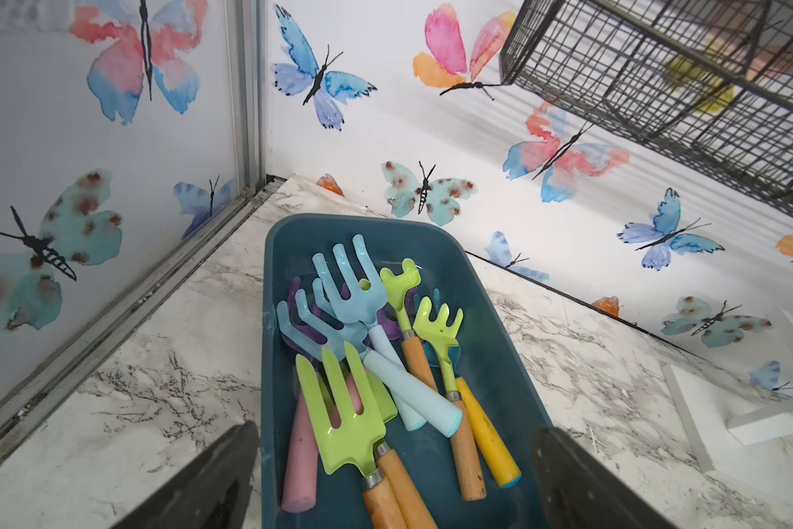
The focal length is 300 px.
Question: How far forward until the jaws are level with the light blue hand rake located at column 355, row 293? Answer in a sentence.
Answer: In the pointing direction, the distance still to close between the jaws and the light blue hand rake located at column 355, row 293 is 24.0 cm.

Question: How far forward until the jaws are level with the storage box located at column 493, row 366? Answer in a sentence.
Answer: In the pointing direction, the distance still to close between the jaws and the storage box located at column 493, row 366 is 19.0 cm.

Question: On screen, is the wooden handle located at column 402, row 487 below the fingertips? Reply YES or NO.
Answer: YES.

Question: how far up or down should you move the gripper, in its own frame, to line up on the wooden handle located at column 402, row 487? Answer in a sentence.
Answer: The up/down offset of the wooden handle located at column 402, row 487 from the tool axis, in the tool frame, is 17.5 cm down.

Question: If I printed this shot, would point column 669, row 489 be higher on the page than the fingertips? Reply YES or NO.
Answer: NO.

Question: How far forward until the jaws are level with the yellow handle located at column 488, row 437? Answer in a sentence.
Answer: In the pointing direction, the distance still to close between the jaws and the yellow handle located at column 488, row 437 is 12.9 cm.

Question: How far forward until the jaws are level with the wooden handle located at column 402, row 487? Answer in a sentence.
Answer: In the pointing direction, the distance still to close between the jaws and the wooden handle located at column 402, row 487 is 8.1 cm.

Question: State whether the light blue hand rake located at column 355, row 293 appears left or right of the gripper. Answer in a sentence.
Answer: To grasp the light blue hand rake located at column 355, row 293, the jaws have to slide left.

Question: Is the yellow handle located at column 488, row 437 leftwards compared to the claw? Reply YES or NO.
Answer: NO

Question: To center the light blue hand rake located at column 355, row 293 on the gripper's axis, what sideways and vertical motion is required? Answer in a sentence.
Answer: The sideways and vertical offset from the gripper's axis to the light blue hand rake located at column 355, row 293 is 4.5 cm left and 9.6 cm down.

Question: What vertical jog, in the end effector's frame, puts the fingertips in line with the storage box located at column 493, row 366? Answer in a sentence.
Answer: The up/down move of the end effector in its own frame that lines it up with the storage box located at column 493, row 366 is 15.4 cm down.

